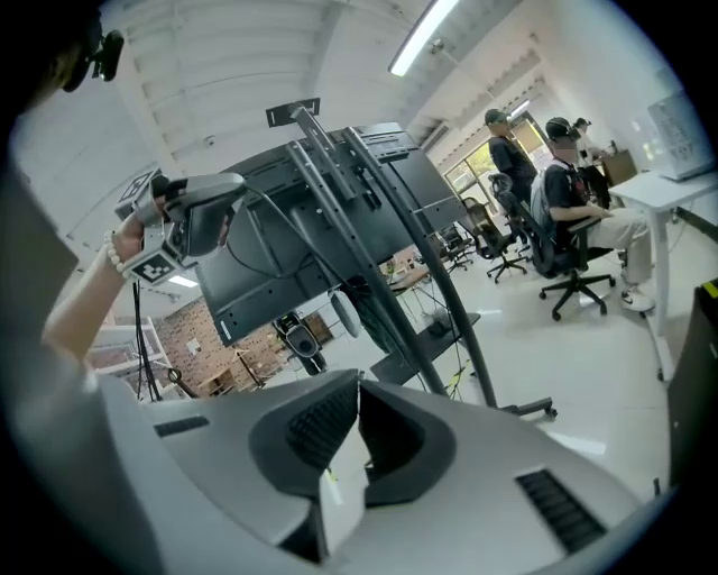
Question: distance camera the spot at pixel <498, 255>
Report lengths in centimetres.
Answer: 179 centimetres.

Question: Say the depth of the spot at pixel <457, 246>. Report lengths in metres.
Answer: 3.63 metres.

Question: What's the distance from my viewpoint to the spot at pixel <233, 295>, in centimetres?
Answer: 49 centimetres.

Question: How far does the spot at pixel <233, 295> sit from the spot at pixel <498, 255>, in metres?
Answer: 2.60 metres.

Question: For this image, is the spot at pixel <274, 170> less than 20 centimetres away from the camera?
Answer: No.

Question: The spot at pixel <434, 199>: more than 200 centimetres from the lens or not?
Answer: No.

